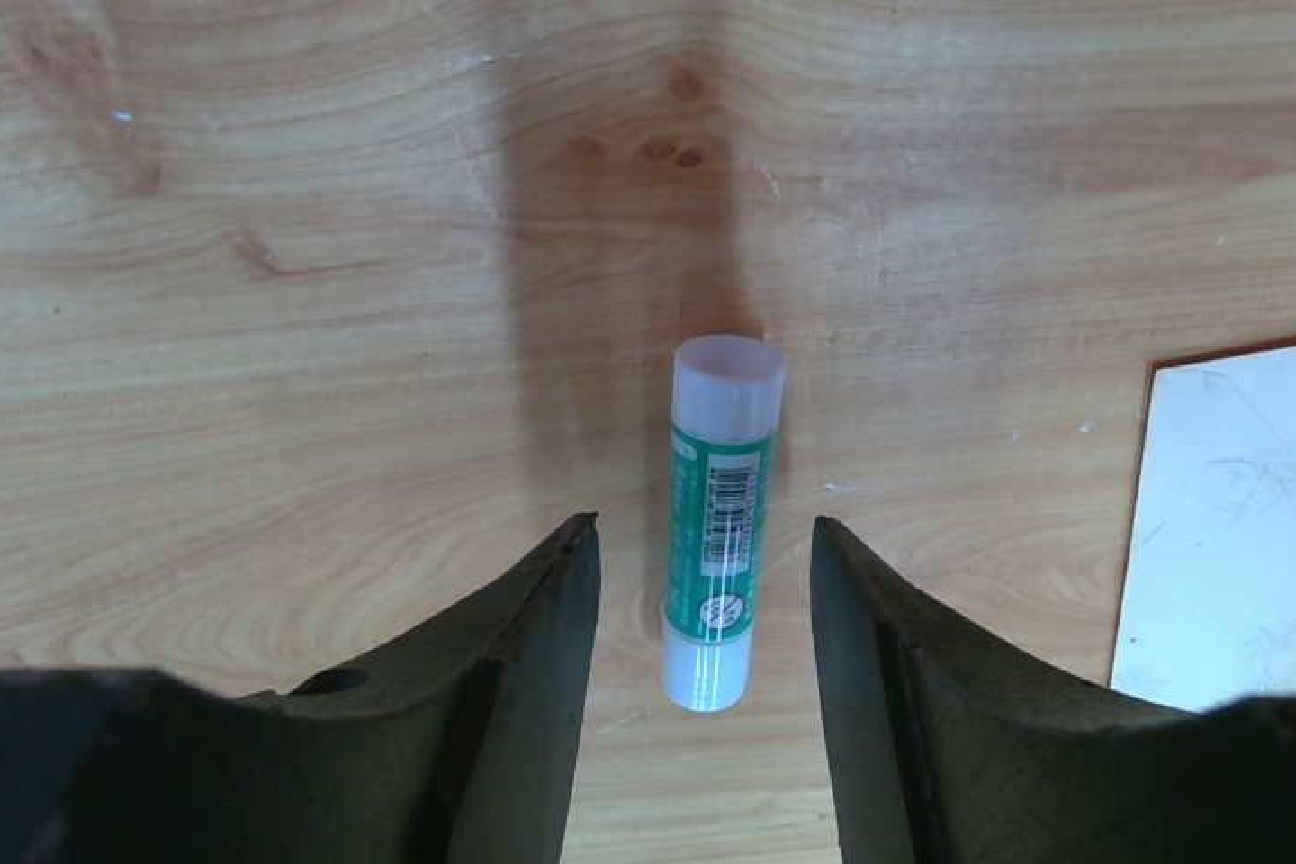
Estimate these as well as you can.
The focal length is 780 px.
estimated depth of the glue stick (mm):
134
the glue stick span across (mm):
17
